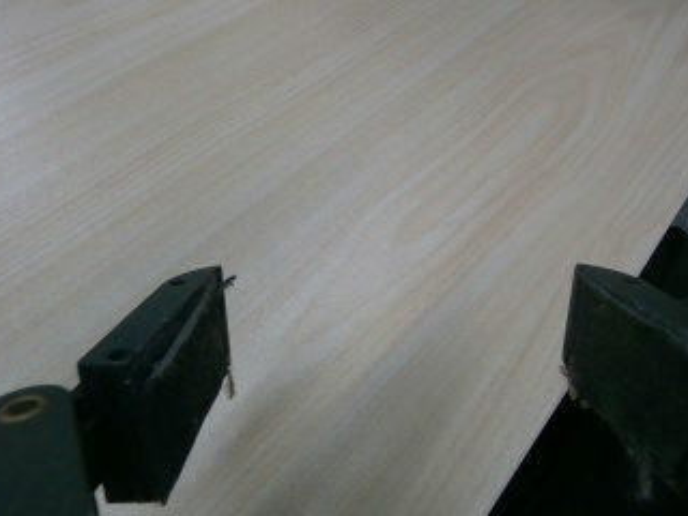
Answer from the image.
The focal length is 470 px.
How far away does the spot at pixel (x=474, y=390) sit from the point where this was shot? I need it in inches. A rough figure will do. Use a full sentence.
In camera coordinates, the spot at pixel (x=474, y=390) has a depth of 5 in.
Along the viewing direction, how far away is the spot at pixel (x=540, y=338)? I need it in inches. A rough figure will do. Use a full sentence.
The camera depth at the spot at pixel (x=540, y=338) is 5 in.
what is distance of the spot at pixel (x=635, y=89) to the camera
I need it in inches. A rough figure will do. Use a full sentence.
The spot at pixel (x=635, y=89) appears at a camera distance of 8 in.
